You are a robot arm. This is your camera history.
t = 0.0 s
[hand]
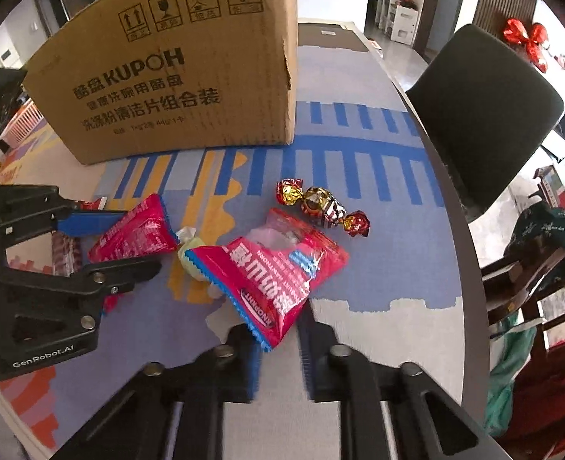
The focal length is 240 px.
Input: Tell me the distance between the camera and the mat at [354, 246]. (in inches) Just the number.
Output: 5.6
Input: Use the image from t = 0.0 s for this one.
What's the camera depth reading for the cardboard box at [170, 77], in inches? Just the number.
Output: 4.6
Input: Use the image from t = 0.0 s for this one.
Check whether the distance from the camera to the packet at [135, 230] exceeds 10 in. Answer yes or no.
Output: No.
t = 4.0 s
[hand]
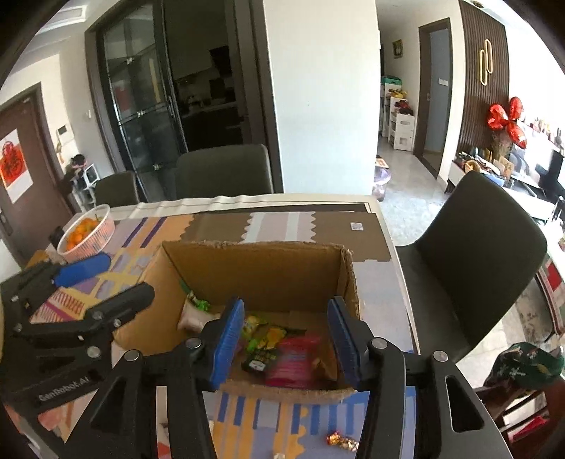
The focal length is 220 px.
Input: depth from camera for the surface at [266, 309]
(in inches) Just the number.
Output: 12.9
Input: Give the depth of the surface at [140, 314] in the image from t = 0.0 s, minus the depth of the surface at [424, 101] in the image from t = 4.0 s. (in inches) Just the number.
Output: -80.6
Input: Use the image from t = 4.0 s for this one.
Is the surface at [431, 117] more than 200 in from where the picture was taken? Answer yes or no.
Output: No.
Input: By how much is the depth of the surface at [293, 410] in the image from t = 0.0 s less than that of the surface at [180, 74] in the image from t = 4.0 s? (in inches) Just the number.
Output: 94.1
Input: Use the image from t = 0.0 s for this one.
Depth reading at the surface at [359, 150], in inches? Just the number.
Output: 7.0
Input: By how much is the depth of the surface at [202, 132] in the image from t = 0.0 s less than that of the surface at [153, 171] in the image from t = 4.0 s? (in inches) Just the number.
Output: 56.7
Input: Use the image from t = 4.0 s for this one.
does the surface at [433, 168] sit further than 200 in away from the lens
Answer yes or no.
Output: No.
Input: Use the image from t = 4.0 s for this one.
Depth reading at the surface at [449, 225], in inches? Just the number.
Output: 21.1
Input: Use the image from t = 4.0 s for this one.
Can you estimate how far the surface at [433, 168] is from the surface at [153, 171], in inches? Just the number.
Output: 127.6
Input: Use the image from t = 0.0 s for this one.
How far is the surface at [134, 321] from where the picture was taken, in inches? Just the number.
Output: 4.9
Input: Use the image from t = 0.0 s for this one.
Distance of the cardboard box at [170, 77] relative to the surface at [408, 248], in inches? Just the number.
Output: 7.5
